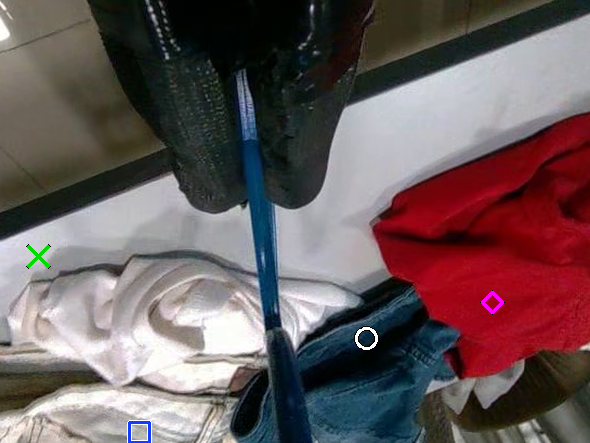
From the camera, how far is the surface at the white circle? 33.0cm
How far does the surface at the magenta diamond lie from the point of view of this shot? 28.9cm
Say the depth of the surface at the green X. 18.9cm
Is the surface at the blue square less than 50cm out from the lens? yep
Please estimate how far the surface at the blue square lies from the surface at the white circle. 17.1cm
